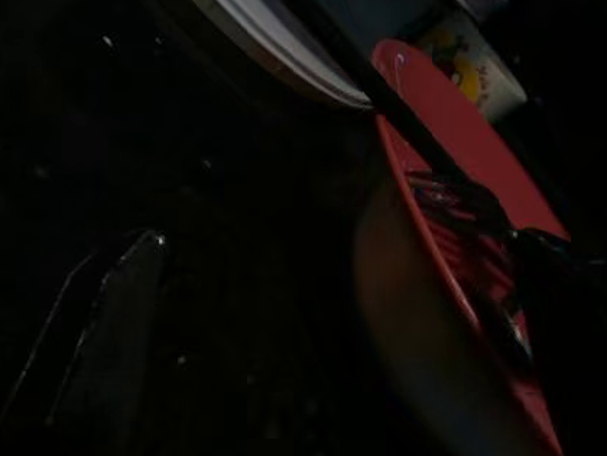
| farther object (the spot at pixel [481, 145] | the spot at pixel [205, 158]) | the spot at pixel [481, 145] |
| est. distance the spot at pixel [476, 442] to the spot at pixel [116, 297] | 16 cm |
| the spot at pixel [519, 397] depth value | 17 cm |
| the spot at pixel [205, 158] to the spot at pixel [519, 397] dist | 14 cm |
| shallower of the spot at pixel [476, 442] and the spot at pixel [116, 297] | the spot at pixel [116, 297] |
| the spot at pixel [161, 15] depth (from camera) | 29 cm |
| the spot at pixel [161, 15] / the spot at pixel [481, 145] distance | 20 cm |
